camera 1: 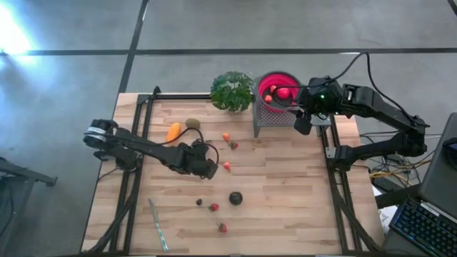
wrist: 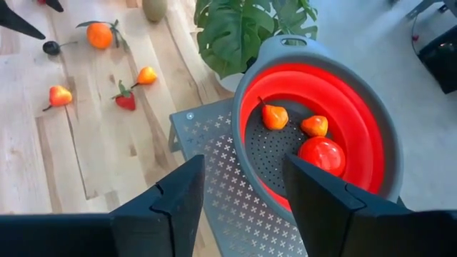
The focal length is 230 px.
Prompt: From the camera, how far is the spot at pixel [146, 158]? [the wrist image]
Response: approx. 393 mm

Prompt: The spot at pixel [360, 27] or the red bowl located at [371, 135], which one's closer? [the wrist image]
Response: the red bowl located at [371, 135]

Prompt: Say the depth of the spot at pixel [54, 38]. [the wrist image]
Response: approx. 429 mm

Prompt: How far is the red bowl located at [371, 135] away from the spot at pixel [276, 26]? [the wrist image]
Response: approx. 180 mm

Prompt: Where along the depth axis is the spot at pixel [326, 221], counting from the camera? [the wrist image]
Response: approx. 70 mm

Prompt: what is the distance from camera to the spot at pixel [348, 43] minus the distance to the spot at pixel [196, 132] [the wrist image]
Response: approx. 1764 mm

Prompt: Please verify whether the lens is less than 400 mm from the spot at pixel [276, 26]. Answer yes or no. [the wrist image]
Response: yes

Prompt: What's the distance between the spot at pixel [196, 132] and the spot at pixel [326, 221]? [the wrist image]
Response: approx. 230 mm

